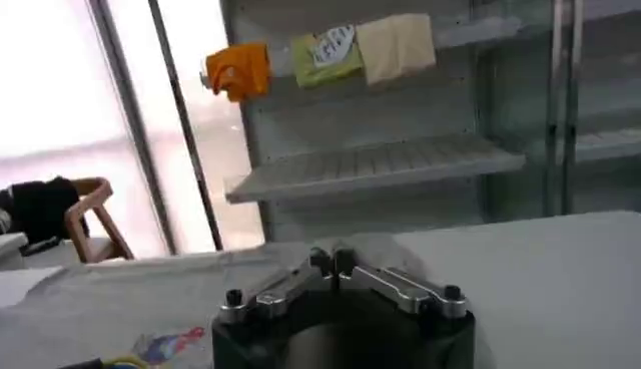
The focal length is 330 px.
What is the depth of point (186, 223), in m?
1.84
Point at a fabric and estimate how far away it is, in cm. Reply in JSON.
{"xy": [238, 74], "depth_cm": 93.6}
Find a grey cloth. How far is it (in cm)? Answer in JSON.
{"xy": [83, 315], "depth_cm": 40.5}
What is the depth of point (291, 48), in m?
0.93
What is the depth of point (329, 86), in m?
1.29
